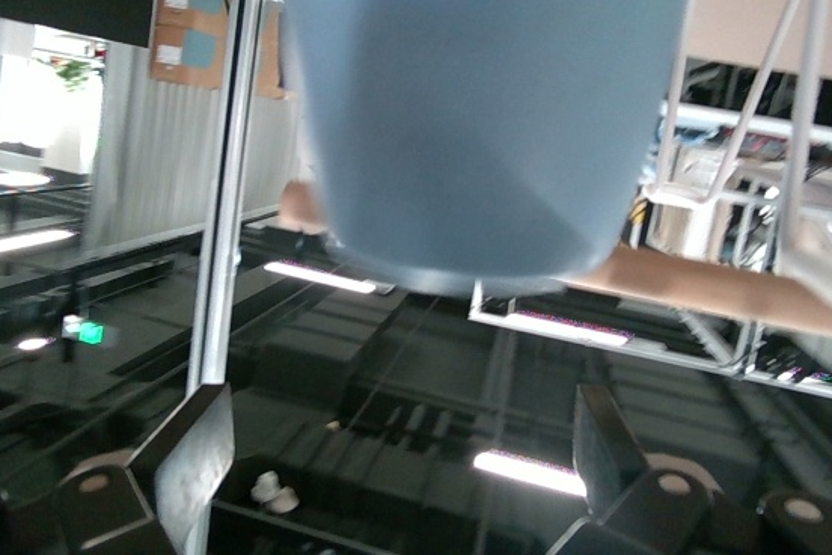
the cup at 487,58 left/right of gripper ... right
